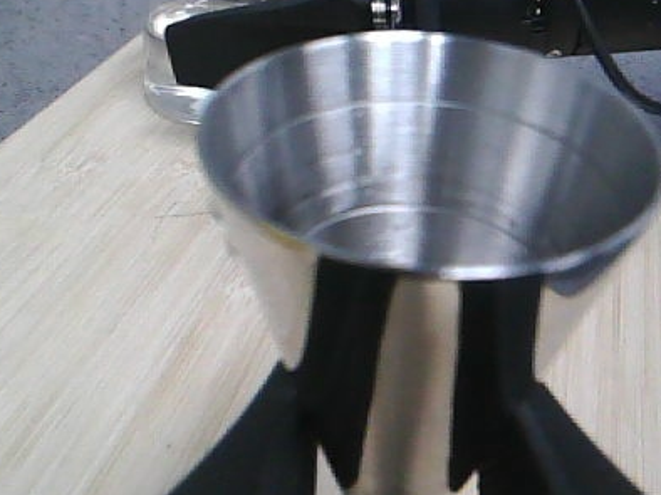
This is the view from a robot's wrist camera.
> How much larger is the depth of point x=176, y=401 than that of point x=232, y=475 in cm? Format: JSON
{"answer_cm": 13.9}
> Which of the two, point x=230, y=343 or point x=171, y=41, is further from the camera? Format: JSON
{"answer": "point x=171, y=41"}
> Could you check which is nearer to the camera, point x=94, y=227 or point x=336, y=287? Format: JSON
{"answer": "point x=336, y=287"}
